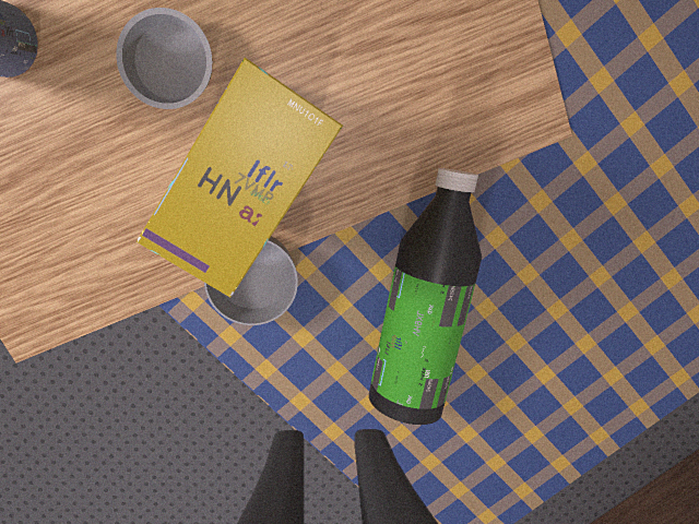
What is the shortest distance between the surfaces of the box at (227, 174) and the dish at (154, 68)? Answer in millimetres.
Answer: 32 millimetres
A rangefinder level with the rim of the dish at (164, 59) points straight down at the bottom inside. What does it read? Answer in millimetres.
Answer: 21 millimetres
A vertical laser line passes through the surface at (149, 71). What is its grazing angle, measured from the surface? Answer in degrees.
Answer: 90°
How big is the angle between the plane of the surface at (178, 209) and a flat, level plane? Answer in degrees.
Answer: 0°
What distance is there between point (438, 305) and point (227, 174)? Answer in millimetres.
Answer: 219 millimetres
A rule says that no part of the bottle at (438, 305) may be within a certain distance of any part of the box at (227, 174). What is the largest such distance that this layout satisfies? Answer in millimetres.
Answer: 97 millimetres
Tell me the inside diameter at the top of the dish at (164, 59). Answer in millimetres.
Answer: 60 millimetres
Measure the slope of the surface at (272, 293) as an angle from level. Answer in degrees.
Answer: 0°
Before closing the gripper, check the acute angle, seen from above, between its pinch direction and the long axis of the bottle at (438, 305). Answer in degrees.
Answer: 81°
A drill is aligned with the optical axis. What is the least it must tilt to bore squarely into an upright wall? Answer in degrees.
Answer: 72°
